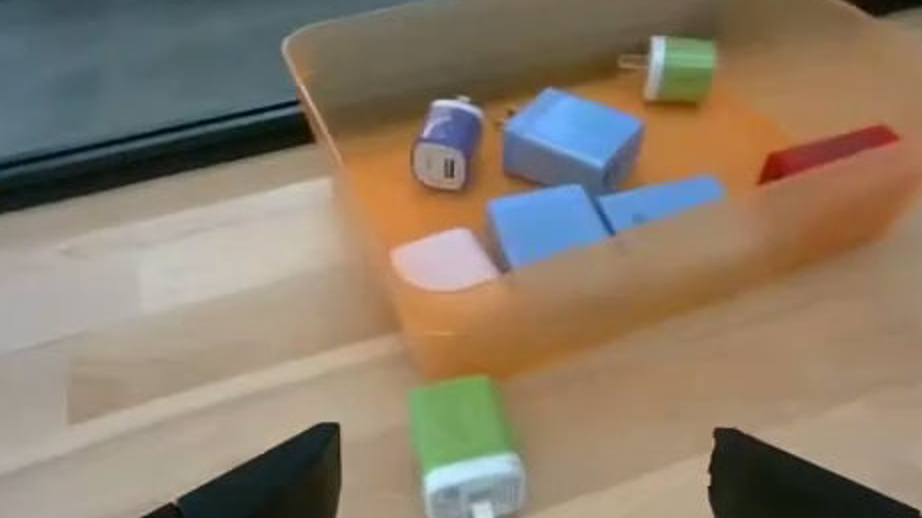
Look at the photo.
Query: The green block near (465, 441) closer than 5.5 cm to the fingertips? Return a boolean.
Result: false
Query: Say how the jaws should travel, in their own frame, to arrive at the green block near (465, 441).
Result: 1.0 cm left, 4.5 cm down, 8.6 cm forward
